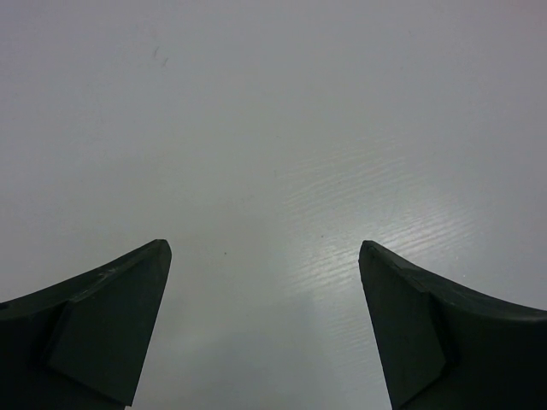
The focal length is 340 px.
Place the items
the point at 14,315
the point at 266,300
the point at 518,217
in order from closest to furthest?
the point at 14,315
the point at 266,300
the point at 518,217

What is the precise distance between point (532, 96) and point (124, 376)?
39.1cm

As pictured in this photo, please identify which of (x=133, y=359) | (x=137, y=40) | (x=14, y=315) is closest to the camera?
(x=14, y=315)

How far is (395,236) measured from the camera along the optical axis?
271 mm

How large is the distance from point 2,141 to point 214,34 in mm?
219

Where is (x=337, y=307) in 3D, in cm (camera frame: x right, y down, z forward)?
(4.7, 7.5, 25.4)

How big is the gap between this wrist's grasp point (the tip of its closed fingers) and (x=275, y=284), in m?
0.118

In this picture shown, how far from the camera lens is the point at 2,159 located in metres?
0.291

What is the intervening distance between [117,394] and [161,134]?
23.8 cm

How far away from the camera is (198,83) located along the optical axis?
315 millimetres

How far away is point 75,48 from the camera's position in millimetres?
327

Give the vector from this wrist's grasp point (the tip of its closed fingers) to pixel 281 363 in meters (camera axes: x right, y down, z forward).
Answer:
(0.010, 0.096, 0.093)

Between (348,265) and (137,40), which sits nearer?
(348,265)

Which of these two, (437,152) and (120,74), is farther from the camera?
(120,74)

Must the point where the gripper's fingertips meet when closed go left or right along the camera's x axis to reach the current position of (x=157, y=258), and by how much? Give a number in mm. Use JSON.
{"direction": "left", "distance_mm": 42}

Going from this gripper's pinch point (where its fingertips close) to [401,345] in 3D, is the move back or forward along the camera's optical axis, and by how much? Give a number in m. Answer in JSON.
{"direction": "back", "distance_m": 0.048}

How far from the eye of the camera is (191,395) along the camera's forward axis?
9.28 inches

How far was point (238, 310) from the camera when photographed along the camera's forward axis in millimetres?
253

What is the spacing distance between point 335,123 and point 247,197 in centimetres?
10.6

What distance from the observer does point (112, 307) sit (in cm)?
9.8

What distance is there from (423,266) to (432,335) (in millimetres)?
199

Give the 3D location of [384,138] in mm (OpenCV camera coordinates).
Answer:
(97, -63, 298)

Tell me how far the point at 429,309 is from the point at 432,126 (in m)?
0.262

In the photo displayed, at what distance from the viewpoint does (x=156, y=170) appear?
288 mm

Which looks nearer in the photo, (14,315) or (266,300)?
(14,315)

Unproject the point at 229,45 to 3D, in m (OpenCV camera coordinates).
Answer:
(-0.046, -0.162, 0.328)

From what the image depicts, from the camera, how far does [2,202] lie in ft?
0.914
